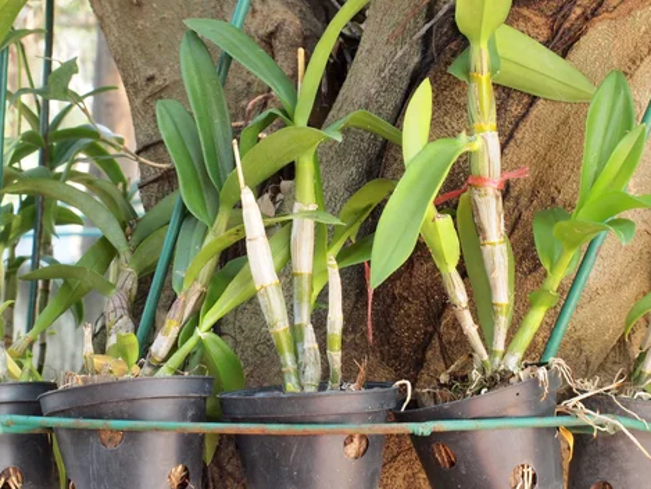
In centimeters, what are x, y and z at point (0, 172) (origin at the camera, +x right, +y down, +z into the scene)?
(-40, -9, 118)

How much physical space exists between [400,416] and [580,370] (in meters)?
0.25

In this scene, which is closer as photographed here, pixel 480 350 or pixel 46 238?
pixel 480 350

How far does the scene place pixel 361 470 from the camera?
2.57ft

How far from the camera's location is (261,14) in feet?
4.21

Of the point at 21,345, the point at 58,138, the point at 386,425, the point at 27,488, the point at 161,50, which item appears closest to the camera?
the point at 386,425

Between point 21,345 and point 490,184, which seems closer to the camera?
point 490,184

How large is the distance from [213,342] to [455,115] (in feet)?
1.07

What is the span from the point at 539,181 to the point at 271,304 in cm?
30

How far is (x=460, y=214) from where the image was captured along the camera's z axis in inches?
34.7

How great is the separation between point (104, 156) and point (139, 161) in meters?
0.32

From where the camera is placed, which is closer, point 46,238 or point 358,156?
point 358,156

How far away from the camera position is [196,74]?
0.93 meters

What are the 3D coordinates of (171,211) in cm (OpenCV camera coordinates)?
(-18, -4, 113)

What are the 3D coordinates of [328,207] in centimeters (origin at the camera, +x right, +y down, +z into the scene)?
(0, -4, 106)

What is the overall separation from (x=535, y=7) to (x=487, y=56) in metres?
0.13

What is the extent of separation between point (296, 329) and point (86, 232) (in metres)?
1.82

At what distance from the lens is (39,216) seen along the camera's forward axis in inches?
53.5

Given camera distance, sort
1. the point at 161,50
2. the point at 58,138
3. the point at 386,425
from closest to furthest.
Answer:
the point at 386,425
the point at 161,50
the point at 58,138

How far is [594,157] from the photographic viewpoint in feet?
2.73

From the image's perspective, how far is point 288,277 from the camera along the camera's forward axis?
1.06m

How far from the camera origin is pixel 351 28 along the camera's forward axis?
1302 millimetres

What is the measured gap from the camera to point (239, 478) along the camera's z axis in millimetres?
1003
